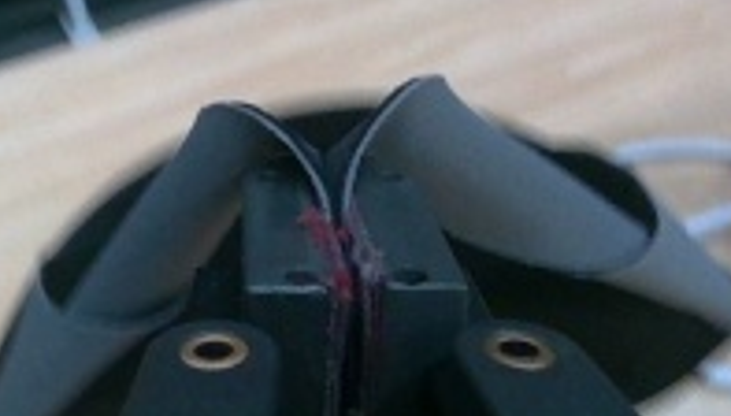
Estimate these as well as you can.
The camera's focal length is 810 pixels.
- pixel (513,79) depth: 44cm
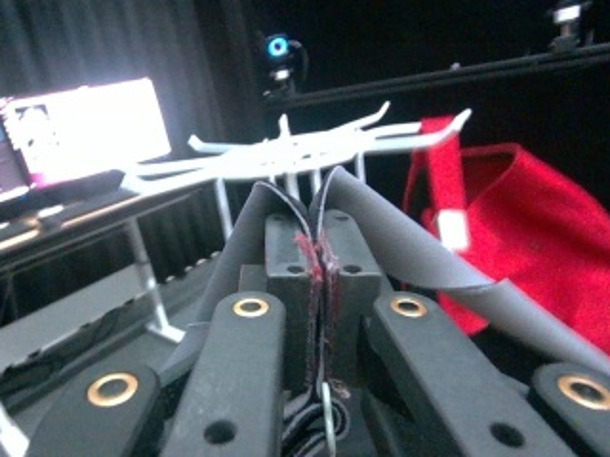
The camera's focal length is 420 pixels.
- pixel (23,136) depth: 144cm
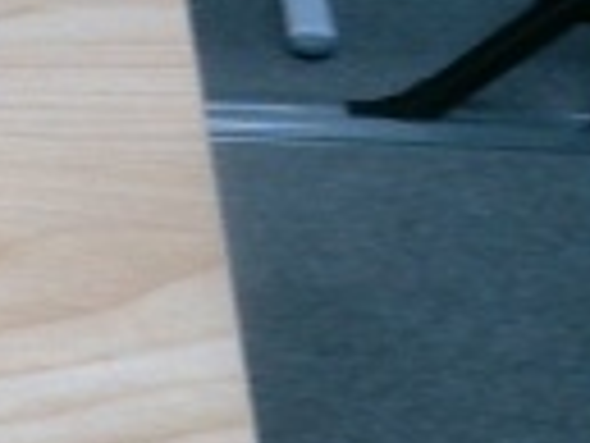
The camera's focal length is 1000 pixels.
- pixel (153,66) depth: 25cm
